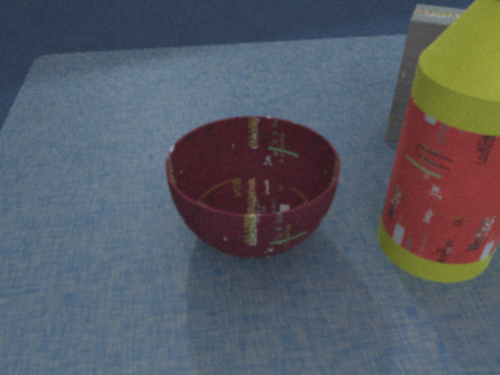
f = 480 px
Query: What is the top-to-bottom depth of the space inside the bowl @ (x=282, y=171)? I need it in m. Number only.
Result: 0.049
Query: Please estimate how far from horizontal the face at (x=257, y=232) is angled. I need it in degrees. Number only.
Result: 84
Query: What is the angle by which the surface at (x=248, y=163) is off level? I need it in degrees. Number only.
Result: 64
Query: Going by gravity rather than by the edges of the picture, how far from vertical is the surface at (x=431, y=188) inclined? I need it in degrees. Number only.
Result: 0
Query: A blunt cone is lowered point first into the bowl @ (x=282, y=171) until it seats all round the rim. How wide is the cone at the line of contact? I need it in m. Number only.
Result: 0.096
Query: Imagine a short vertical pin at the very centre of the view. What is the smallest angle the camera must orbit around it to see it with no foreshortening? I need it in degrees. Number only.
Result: 37
